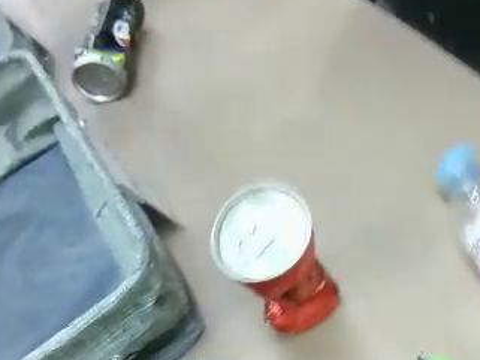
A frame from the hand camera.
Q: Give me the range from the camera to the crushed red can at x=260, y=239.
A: 26.9 centimetres
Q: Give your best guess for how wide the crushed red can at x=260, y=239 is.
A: 4.5 centimetres
